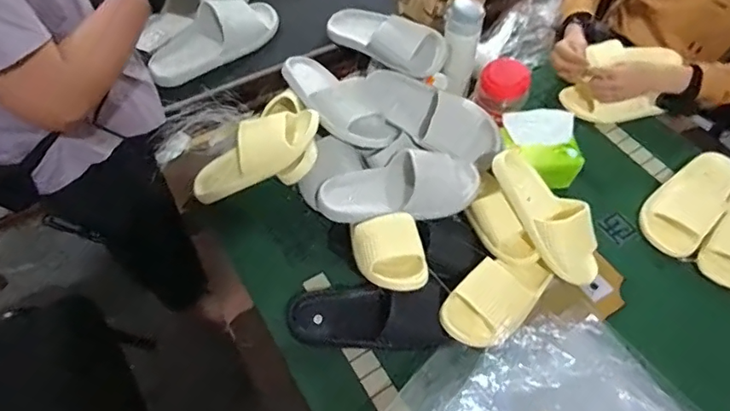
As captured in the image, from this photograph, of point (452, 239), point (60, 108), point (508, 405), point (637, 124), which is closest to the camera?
point (60, 108)

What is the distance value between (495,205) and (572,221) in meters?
0.12

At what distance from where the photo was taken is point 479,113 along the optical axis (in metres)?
0.90

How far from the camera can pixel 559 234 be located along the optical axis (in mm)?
810

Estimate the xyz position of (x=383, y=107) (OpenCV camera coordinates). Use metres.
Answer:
(0.032, -0.173, 0.922)

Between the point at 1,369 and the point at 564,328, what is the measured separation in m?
1.10

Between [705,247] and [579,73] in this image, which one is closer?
[705,247]

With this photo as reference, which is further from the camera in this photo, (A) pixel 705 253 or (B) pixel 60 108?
(A) pixel 705 253

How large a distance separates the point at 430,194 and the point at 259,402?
398 millimetres

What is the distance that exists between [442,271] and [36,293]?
1.30 metres

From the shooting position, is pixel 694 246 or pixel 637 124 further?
pixel 637 124

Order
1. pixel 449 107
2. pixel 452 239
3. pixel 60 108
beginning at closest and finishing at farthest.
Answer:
pixel 60 108 → pixel 452 239 → pixel 449 107

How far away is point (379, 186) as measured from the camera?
0.85m

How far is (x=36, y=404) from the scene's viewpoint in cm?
109.7

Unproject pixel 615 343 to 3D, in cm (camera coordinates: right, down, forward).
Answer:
(36.7, 20.2, 76.2)

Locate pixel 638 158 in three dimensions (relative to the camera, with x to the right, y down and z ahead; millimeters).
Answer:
(506, -88, 963)

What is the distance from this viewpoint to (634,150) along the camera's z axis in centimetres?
97.2

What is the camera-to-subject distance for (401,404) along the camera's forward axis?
71.0cm

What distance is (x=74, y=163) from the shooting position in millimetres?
797

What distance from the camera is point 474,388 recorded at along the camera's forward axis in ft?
2.39

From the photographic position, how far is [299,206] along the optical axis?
2.952ft

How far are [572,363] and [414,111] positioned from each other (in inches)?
19.22

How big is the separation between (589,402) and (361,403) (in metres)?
0.32
